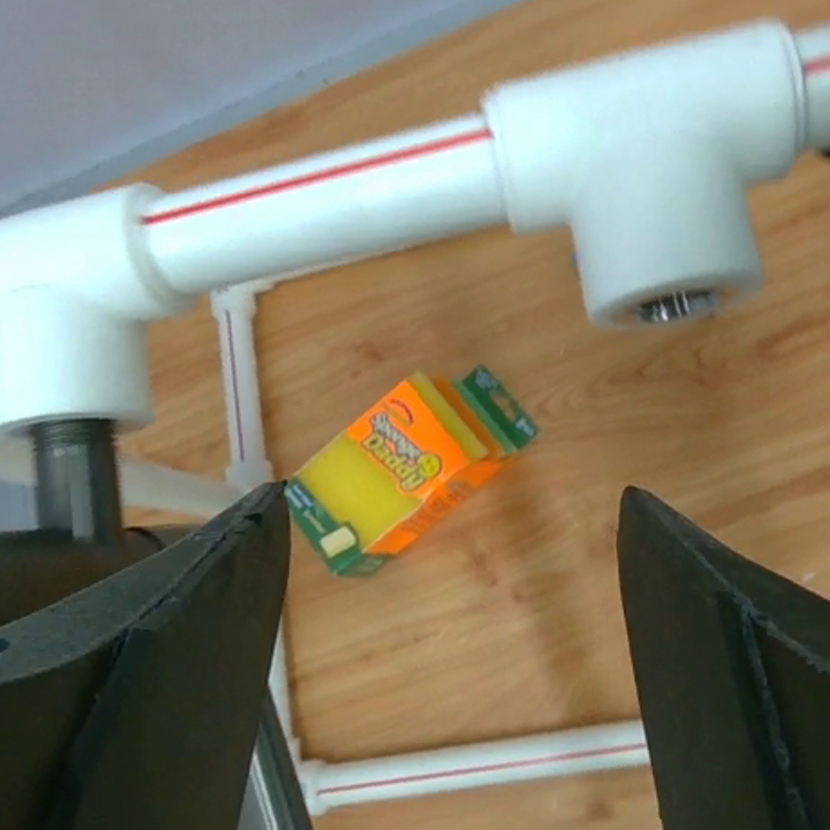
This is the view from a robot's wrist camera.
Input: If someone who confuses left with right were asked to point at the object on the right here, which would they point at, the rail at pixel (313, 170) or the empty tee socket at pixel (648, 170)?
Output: the rail
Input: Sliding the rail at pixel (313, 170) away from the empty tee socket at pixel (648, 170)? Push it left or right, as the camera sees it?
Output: left
